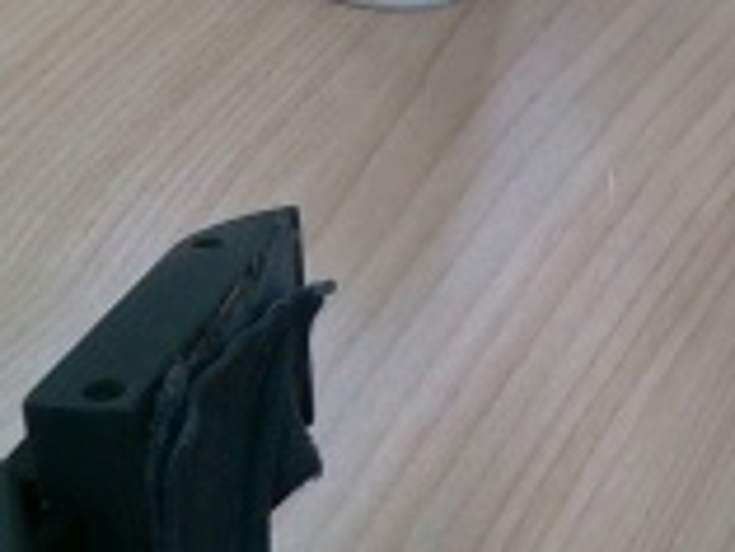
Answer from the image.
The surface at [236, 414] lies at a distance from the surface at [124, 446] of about 0.016 metres.
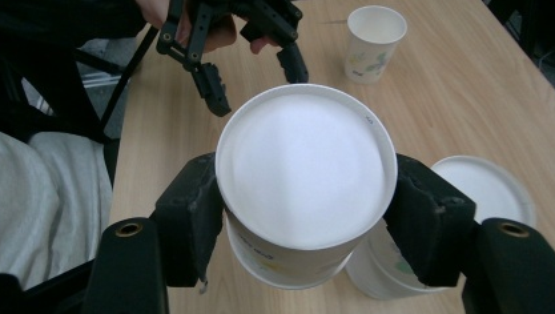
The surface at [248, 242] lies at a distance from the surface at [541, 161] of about 0.416 metres.
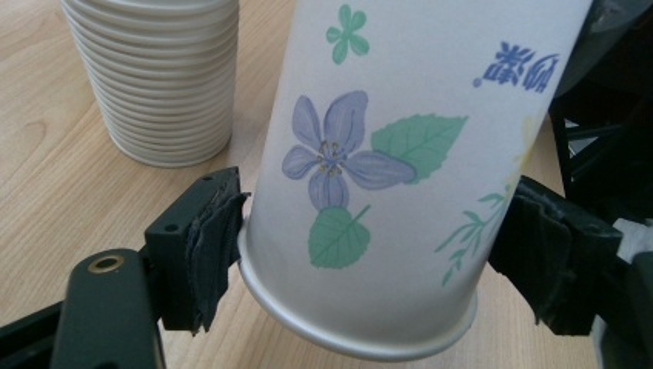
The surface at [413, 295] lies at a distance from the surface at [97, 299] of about 0.059 metres.
